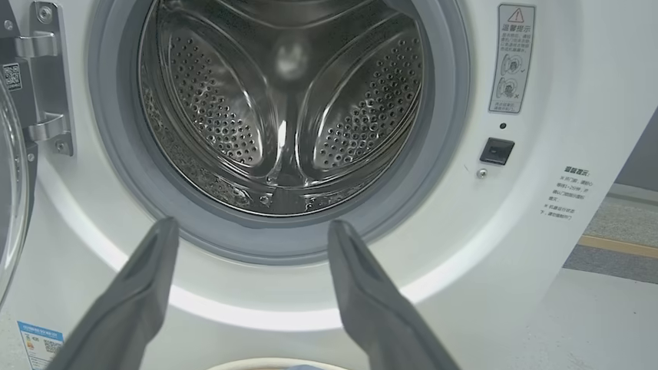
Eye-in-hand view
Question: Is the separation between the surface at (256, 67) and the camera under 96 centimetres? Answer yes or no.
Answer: Yes

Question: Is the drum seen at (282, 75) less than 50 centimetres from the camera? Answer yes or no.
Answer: No

